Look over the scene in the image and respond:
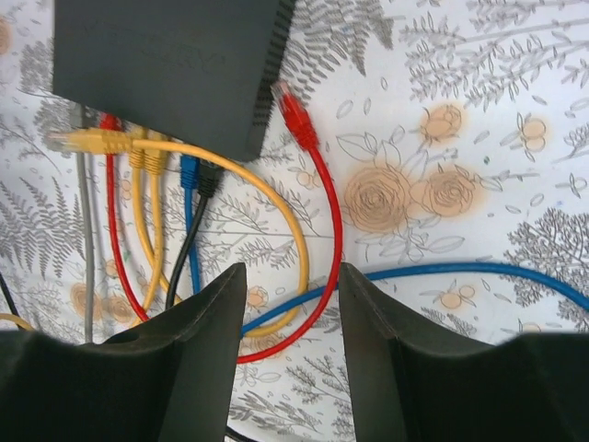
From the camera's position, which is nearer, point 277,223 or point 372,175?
point 372,175

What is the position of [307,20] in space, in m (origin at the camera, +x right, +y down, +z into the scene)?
(0.007, -0.118, 0.208)

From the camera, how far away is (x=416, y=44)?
0.631ft

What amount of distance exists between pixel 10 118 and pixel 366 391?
0.370 metres

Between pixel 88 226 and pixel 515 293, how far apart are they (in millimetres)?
325

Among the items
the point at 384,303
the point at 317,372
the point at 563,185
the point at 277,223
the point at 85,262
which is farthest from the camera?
the point at 85,262

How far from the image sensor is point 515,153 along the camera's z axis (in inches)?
7.47

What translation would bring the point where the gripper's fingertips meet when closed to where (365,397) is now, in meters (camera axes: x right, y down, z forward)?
(0.020, 0.025, -0.056)

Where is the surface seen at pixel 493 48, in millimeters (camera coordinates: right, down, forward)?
(101, -89, 181)

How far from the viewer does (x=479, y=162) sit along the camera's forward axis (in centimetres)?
19.7

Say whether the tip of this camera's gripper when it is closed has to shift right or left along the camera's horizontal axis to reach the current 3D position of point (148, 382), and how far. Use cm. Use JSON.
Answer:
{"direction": "left", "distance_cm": 2.0}

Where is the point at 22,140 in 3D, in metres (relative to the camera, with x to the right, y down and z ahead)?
(-0.239, -0.074, 0.314)

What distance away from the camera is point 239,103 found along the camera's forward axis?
0.208m

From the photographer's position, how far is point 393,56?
0.198 meters

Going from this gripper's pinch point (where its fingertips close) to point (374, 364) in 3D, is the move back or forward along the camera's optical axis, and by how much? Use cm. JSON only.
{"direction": "back", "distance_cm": 6.5}

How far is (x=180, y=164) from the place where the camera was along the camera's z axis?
0.244 metres

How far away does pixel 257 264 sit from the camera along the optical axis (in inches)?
10.38

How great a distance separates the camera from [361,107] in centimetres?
21.0

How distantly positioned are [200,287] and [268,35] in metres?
0.183

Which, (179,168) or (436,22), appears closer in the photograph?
(436,22)

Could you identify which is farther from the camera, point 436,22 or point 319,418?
point 319,418

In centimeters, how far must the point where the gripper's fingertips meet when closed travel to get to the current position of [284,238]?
10.1

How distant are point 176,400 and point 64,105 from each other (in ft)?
0.995

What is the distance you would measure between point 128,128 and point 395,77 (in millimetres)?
192

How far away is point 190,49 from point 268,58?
5.0cm

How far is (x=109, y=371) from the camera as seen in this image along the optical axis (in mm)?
46

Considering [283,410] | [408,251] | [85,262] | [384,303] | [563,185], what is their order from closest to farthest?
[384,303] → [563,185] → [408,251] → [283,410] → [85,262]
